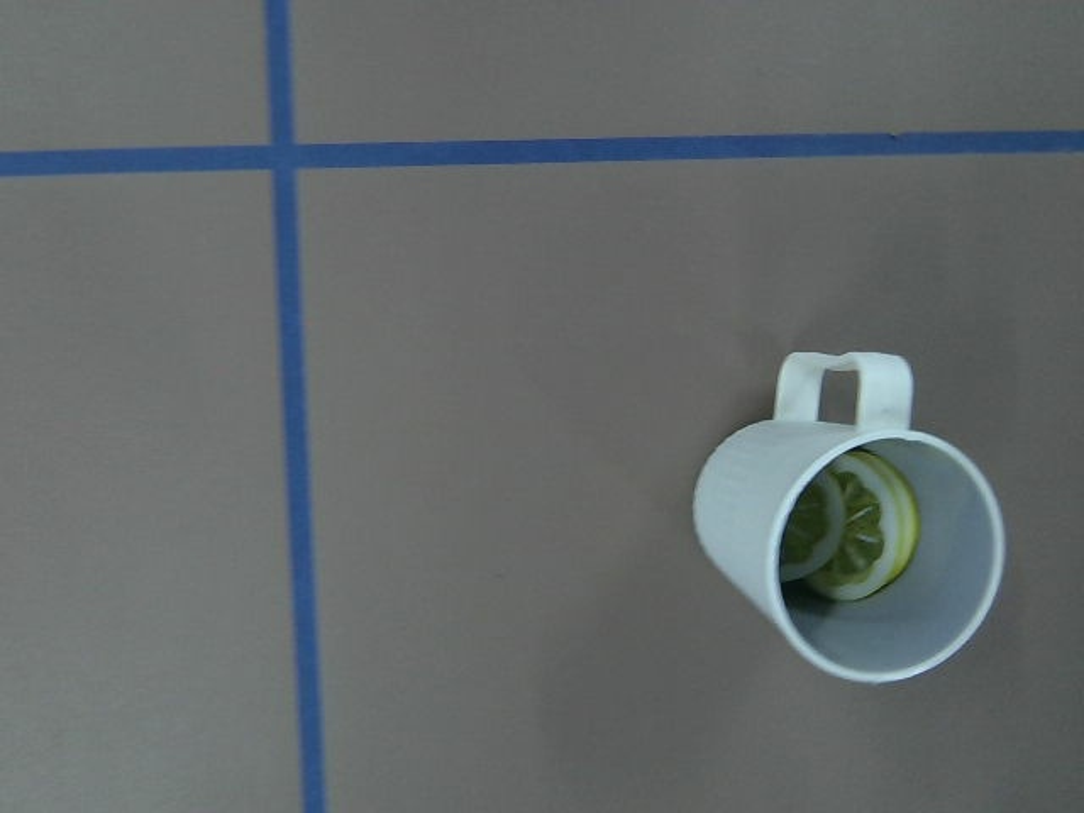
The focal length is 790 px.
The span of the cup from edge to edge is 9.7 centimetres.
